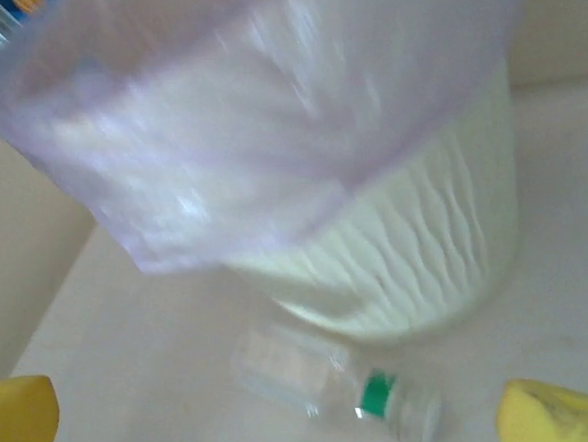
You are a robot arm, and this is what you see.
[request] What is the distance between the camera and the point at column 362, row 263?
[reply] About 24.6 centimeters
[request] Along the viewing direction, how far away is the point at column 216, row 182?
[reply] About 16.2 centimeters
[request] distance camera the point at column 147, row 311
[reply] About 53.8 centimeters
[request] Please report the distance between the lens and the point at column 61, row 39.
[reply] About 28.4 centimeters
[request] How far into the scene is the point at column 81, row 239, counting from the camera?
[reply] About 76.2 centimeters
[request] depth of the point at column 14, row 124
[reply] About 17.4 centimeters
